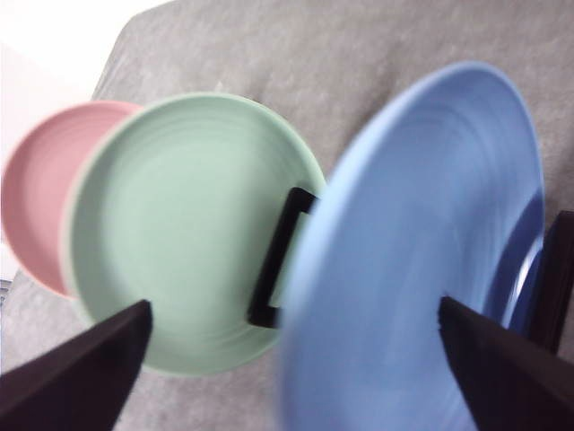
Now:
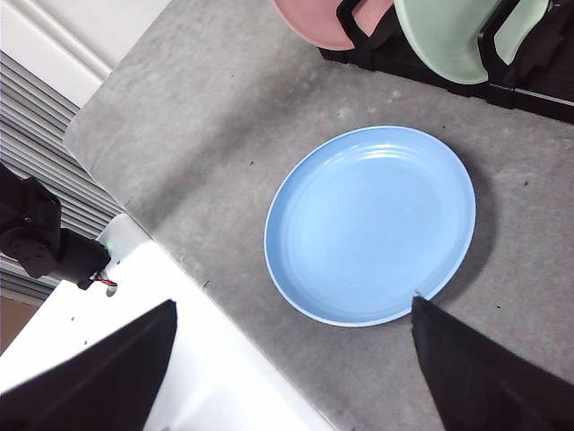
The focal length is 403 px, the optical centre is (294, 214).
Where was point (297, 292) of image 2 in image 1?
out of view
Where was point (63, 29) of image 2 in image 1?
out of view
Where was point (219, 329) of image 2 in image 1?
out of view
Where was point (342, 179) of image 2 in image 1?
out of view
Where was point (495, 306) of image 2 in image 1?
out of view
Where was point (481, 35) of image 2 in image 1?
[250, 314]
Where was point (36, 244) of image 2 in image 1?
out of view
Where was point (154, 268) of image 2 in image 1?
out of view
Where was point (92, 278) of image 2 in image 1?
out of view
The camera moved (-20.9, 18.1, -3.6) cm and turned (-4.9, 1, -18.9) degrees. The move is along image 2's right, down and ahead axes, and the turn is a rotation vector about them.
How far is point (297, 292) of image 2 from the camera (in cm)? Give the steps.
In image 1: out of view, so can't triangulate
Depth by eye ~ 37.5 cm
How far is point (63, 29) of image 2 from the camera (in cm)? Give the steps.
In image 1: out of view, so can't triangulate
Depth by eye ~ 128.5 cm
